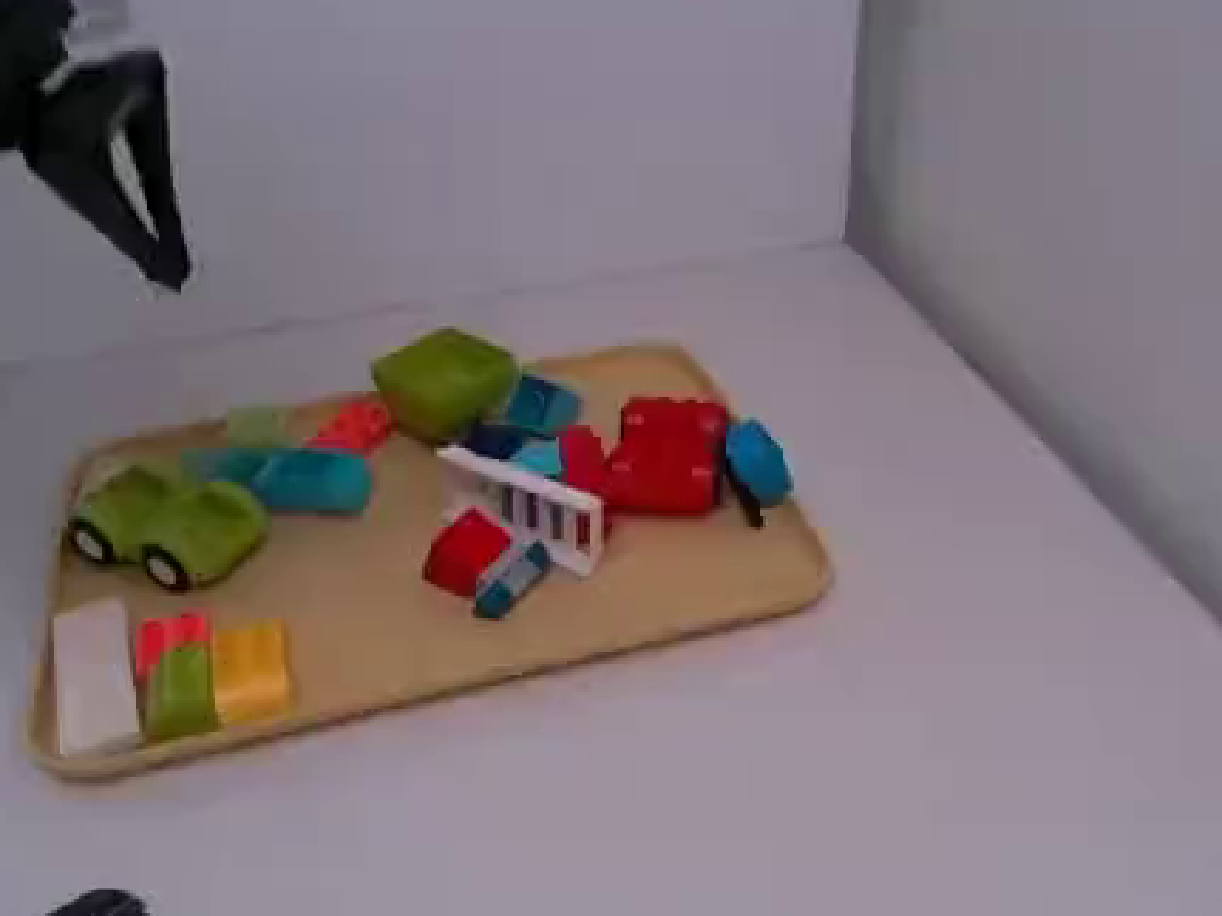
Tell me the distance from the viewpoint to the small yellow block at x=256, y=690.
Answer:
0.489 metres
width of the small yellow block at x=256, y=690?
Answer:
0.032 metres
